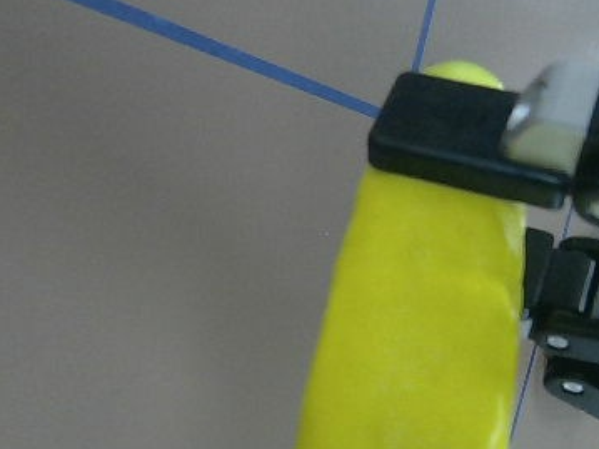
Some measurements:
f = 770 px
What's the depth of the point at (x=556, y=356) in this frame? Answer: Depth: 0.176 meters.
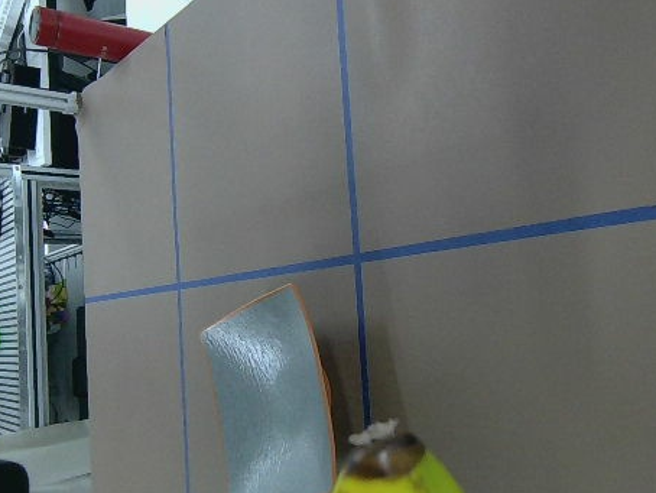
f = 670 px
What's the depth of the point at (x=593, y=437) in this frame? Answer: Depth: 0.475 meters.
